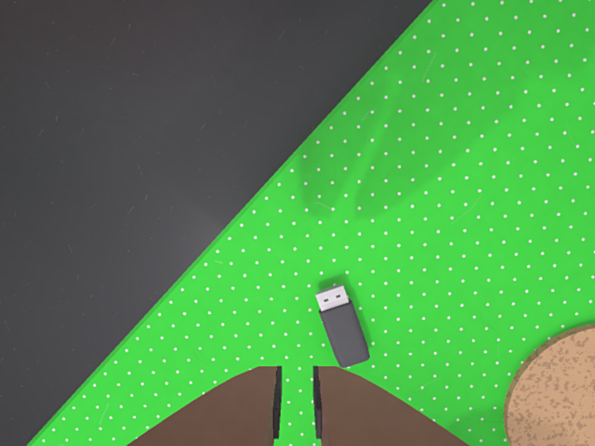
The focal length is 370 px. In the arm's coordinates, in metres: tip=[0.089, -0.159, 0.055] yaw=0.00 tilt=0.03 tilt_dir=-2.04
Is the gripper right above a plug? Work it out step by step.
Plug: at (342, 326)
Where the gripper would land: (298, 309)
Gap right in the image ≈ 0.021 m
Gap up in the image ≈ -0.006 m
Image right, in the arm's axes = (cos(yaw), sin(yaw)) = (cos(0.00), sin(0.00)) = (1.000, 0.000)
Image up, in the arm's axes = (-sin(yaw), cos(yaw)) = (0.000, 1.000)
Move = gap right × image right + gap up × image up = 0.021 × (1.000, 0.000) + (-0.006) × (0.000, 1.000) = (0.021, -0.006) m
Target = tip + move = (0.089, -0.159) + (0.021, -0.006) = (0.110, -0.165) m
Distance to move = √(0.021² + (-0.006)²) = 0.022 m
Lined up (within 0.02 m)? 0.022 ≥ 0.02, so no
